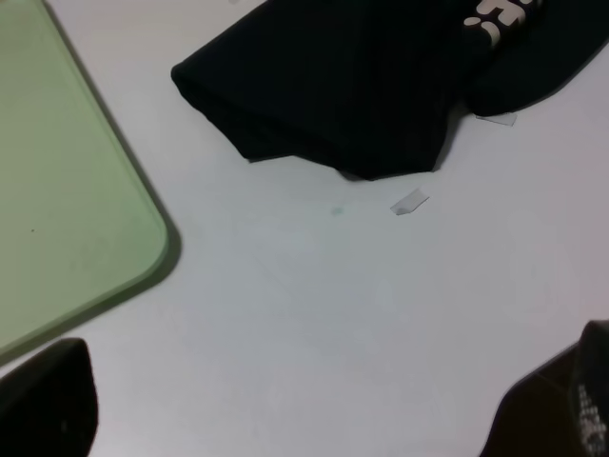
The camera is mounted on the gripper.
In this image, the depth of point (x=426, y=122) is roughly 42.3 cm.
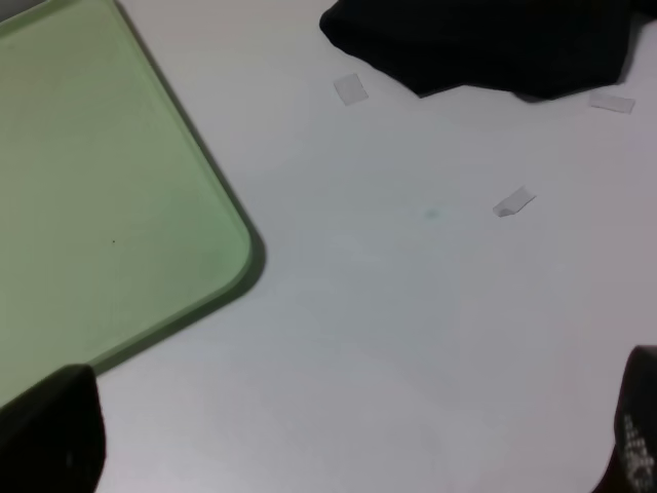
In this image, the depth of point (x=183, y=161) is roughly 45.7 cm.
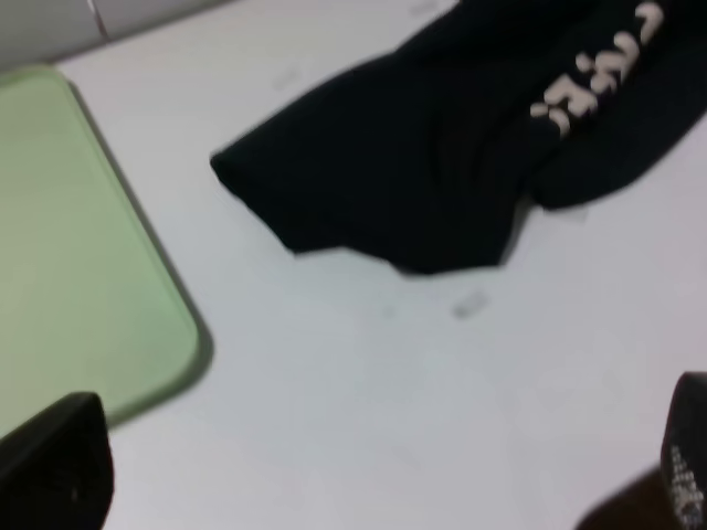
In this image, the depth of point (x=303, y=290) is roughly 44.0 cm.
